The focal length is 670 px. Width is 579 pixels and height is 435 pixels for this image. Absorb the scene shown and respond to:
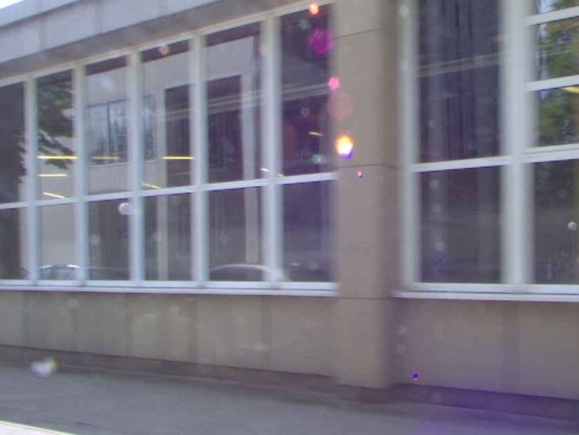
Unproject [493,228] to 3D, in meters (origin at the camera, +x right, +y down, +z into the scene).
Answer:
(2.22, 0.11, 7.08)

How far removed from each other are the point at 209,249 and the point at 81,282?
252 centimetres

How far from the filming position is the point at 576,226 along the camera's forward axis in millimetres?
6632

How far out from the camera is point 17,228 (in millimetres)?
11880

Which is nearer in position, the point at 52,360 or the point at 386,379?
the point at 386,379

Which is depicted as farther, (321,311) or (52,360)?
(52,360)

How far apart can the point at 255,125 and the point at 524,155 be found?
11306 mm

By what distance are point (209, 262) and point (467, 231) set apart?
10.6 feet

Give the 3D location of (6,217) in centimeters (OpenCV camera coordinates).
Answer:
(-460, 4, 1189)

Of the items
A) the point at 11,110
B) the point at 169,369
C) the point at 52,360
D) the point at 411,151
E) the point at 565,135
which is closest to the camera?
the point at 411,151

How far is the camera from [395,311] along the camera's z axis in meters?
6.49

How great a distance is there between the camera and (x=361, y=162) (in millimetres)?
6525

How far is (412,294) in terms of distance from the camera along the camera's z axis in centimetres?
661

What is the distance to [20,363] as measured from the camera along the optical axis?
1006cm

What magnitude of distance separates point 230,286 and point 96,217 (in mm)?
2763

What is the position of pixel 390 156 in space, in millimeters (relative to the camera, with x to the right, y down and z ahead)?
(996, -564, 6512)

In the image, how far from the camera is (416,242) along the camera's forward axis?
6.68 m

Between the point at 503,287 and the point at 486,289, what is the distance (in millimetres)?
179

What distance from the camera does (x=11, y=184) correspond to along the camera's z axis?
39.1ft

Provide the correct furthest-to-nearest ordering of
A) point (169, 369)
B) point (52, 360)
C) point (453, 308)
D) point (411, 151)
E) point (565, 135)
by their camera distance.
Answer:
1. point (565, 135)
2. point (52, 360)
3. point (169, 369)
4. point (411, 151)
5. point (453, 308)

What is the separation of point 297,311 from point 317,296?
376 mm

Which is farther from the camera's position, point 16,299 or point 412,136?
point 16,299

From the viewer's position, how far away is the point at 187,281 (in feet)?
28.7
